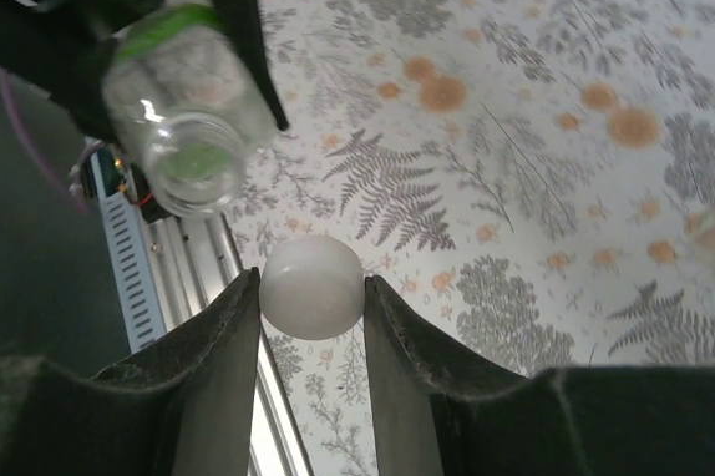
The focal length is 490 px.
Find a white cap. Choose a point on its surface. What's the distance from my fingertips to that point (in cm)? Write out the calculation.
Where the fingertips would meet: pixel (313, 284), depth ≈ 14.9 cm
White cap: pixel (313, 285), depth ≈ 13.8 cm
Forward = object depth - fingertip depth = 13.8 - 14.9 = -1.1 cm
Right of the fingertips ≈ 0.0 cm
Down from the fingertips ≈ -0.1 cm
Distance = sqrt(forward^2 + right^2 + down^2) = sqrt((-1.1)^2 + 0.0^2 + (-0.1)^2) = 1.1 cm
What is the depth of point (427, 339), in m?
0.09
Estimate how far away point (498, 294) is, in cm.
41.2
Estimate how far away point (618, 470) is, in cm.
3.0
